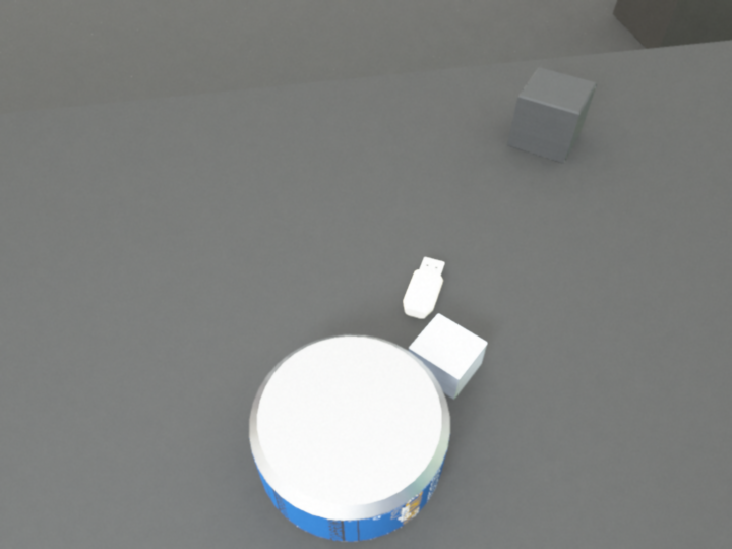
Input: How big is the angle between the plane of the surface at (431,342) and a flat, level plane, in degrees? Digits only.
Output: 0
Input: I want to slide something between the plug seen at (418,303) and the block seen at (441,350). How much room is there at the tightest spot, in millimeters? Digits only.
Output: 11
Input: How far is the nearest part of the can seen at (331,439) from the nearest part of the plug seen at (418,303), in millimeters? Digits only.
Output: 39
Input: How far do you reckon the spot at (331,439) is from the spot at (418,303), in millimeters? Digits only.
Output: 104
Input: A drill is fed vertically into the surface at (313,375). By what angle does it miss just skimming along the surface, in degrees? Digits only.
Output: 90
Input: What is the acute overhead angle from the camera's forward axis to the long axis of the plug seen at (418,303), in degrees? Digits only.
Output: 19
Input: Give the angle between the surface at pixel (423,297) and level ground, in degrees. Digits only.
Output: 2
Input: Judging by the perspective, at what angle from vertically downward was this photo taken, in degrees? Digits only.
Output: 41
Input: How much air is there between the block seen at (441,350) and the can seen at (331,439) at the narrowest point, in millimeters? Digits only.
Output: 8
